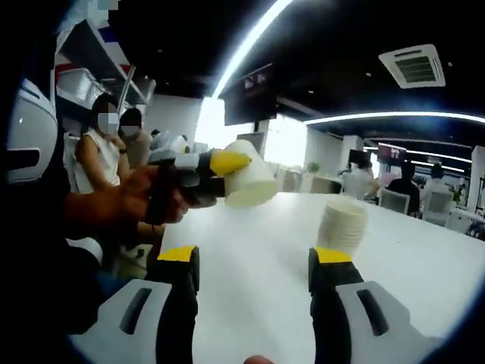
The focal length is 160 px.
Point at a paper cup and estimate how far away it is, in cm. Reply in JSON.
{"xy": [251, 186], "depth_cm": 19.2}
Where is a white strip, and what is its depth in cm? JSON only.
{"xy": [231, 66], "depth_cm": 241.2}
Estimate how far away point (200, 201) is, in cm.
25.6
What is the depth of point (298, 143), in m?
5.93
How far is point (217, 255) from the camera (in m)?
0.26
